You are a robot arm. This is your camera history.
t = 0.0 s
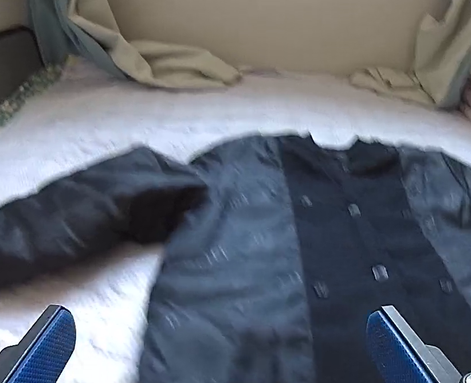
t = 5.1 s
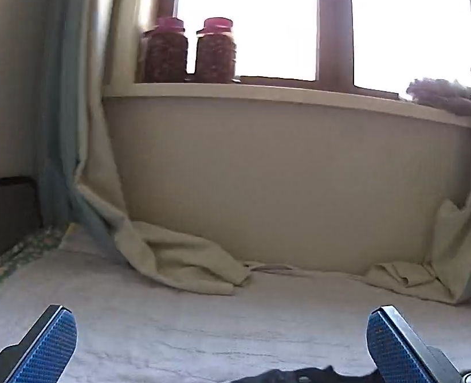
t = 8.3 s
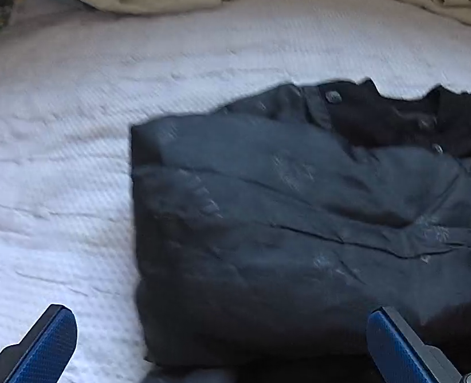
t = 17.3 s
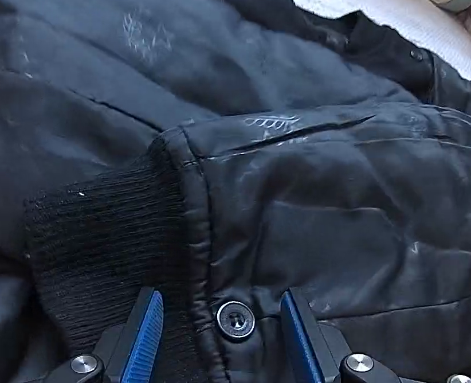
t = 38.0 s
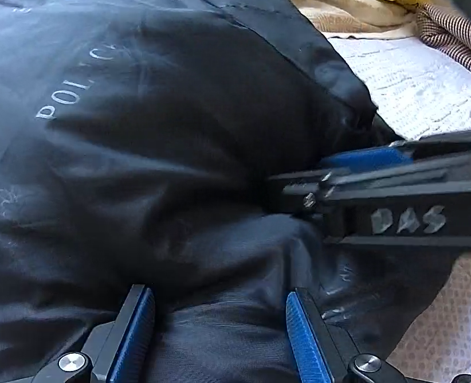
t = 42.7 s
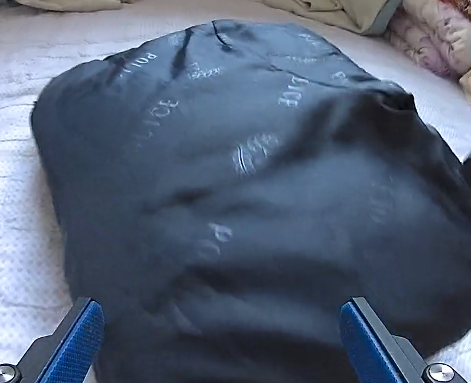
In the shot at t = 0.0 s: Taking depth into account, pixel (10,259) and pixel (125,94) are 29.6 inches apart.
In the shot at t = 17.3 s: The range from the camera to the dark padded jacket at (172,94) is 5.7 inches.
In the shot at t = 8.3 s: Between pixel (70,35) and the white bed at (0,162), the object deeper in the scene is pixel (70,35).
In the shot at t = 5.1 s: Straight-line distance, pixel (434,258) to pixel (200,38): 39.2 inches.
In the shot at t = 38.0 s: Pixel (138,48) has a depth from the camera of 4.9 inches.
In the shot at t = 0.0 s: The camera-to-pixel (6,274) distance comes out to 11.7 inches.
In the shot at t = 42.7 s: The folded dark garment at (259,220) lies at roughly 5.5 inches from the camera.
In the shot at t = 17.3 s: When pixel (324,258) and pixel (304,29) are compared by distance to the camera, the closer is pixel (324,258).
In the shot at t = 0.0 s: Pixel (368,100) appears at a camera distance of 37.5 inches.
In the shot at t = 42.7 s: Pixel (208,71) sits 8.4 inches from the camera.
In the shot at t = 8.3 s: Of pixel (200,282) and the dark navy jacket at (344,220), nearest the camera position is pixel (200,282).
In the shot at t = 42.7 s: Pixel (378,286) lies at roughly 5.1 inches from the camera.
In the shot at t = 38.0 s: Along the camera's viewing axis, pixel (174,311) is 4.3 inches out.
